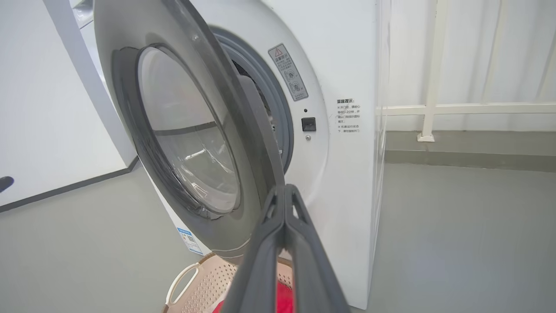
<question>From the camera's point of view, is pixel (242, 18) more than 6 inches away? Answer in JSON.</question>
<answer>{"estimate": true}</answer>
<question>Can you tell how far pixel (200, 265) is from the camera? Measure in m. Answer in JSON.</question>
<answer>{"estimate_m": 0.501}</answer>
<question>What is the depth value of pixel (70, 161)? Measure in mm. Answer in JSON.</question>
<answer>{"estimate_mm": 1298}</answer>
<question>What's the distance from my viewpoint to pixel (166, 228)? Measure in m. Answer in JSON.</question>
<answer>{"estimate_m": 0.854}</answer>
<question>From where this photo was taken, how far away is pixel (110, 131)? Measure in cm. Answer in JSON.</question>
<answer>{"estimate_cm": 134.5}</answer>
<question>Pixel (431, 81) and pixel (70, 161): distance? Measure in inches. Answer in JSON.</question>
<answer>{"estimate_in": 78.2}</answer>
